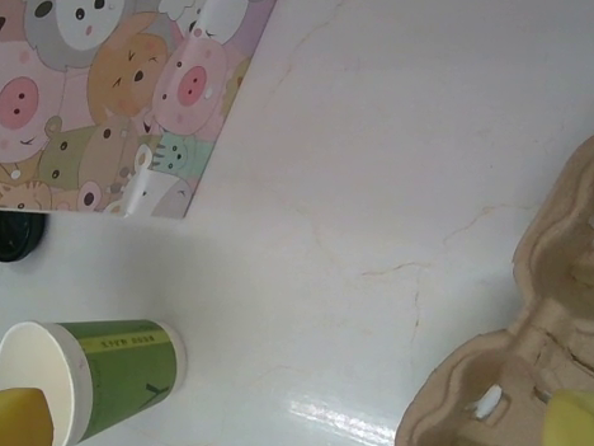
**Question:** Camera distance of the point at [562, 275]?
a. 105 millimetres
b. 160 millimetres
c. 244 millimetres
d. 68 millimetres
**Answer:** c. 244 millimetres

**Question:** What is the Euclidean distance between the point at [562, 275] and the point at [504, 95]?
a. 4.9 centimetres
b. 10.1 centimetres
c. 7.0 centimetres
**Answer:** b. 10.1 centimetres

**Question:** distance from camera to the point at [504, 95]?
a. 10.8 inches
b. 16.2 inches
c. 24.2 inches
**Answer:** a. 10.8 inches

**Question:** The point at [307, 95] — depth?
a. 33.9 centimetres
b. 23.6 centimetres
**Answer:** a. 33.9 centimetres

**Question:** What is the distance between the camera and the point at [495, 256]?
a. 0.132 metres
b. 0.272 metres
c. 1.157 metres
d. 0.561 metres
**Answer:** b. 0.272 metres

